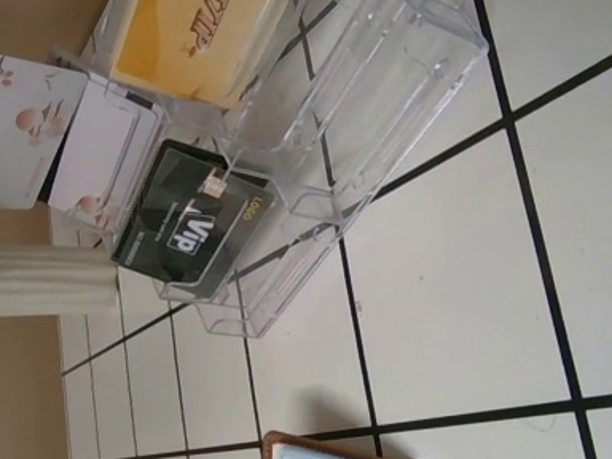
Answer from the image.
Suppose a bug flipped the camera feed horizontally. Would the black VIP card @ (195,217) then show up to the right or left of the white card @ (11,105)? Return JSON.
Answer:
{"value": "left"}
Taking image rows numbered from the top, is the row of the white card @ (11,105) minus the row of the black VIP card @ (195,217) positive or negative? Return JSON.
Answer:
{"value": "negative"}
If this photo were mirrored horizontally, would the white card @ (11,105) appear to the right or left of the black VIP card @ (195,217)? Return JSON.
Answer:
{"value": "right"}
